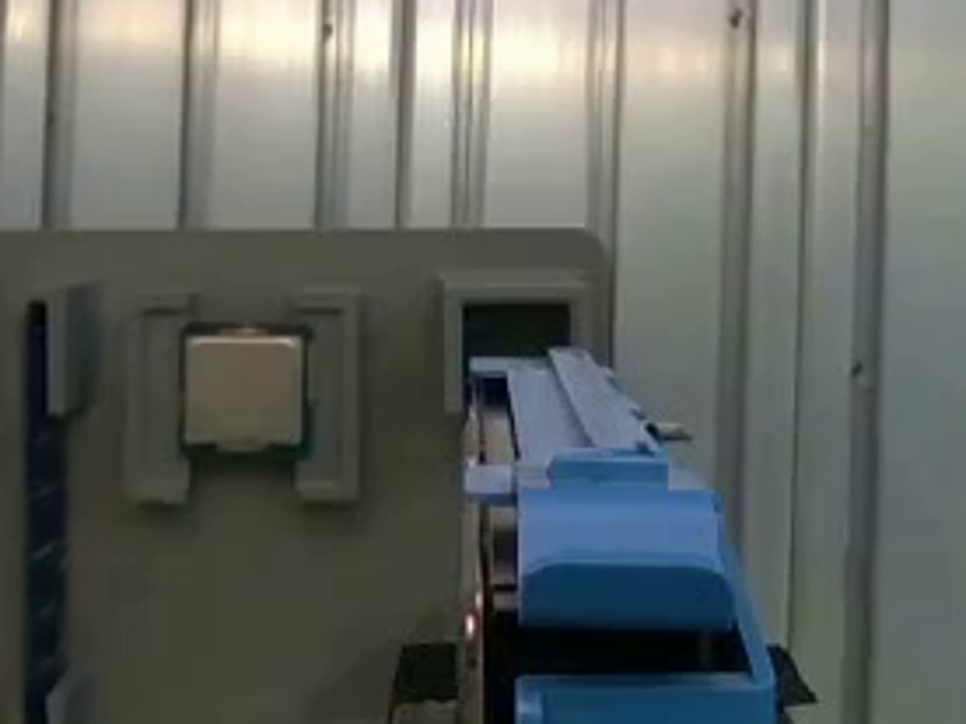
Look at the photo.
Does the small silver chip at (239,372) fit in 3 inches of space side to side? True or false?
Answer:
True
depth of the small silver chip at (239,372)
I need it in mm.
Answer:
384 millimetres
